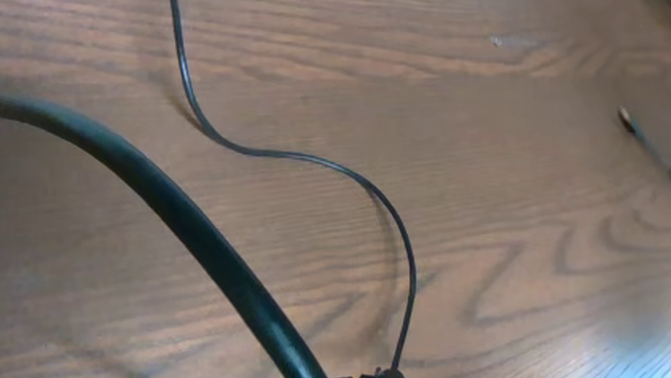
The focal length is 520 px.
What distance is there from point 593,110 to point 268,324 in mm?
665

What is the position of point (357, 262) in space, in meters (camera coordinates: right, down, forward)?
(0.017, 0.056, 0.395)

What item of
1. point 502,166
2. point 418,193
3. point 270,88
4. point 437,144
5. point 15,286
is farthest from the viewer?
point 502,166

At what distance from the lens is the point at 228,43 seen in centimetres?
40.8

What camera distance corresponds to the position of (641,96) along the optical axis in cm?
71.2

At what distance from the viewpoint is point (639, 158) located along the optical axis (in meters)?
0.653

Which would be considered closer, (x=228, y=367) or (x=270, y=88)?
(x=228, y=367)

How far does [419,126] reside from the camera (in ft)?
1.570

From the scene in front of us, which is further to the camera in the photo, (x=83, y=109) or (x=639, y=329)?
(x=639, y=329)

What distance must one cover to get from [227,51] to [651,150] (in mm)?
576

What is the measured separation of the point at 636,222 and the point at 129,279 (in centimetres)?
56.4

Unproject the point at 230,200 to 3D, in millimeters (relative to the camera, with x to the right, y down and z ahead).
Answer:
(-73, 8, 363)

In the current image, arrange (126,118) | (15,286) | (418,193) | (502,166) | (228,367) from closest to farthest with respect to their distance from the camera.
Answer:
1. (15,286)
2. (228,367)
3. (126,118)
4. (418,193)
5. (502,166)

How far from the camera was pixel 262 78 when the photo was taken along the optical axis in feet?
1.349

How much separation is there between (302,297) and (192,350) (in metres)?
0.083

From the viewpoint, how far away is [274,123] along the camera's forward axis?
1.320ft

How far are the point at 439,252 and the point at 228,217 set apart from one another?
0.600 ft

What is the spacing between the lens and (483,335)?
1.409 feet

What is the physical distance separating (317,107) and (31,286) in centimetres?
24.1

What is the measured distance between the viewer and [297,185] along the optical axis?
39.3cm

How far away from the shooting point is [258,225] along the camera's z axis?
0.367 meters

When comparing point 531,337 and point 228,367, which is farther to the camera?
point 531,337

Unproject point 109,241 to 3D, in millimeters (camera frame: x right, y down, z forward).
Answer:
(-136, 32, 316)
